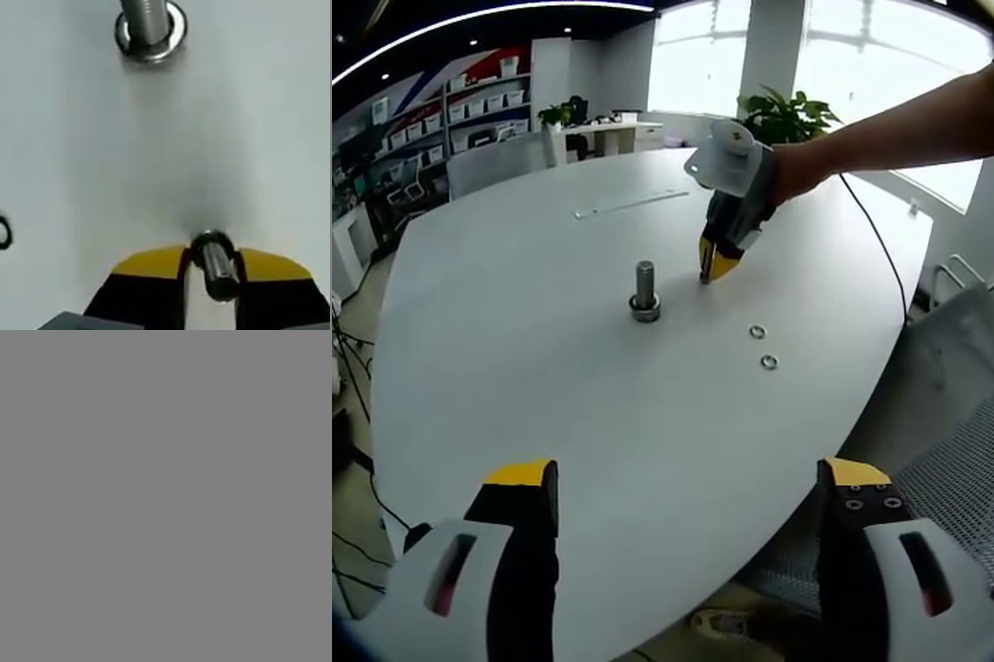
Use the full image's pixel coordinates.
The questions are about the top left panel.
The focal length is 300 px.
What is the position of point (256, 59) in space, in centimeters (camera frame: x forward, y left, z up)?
(14.5, -4.8, 5.5)

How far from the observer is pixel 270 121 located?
14.1 centimetres

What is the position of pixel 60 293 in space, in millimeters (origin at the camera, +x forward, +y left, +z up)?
(140, 55, -69)

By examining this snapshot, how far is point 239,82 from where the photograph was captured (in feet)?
0.473

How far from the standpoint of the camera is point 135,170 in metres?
0.144

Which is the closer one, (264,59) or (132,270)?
(132,270)

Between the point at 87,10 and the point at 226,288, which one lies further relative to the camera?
the point at 87,10

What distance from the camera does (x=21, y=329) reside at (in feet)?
0.457

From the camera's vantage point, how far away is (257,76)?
14.4 cm

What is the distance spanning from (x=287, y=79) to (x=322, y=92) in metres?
0.021

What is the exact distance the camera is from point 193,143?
5.62 inches

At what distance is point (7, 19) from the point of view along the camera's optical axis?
0.160 meters

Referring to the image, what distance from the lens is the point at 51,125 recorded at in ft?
0.489

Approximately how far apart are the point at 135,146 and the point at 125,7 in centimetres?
6.6

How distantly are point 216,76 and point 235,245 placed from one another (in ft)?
0.277

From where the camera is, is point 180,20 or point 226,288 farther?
point 180,20

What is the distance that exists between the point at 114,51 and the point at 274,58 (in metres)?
0.087
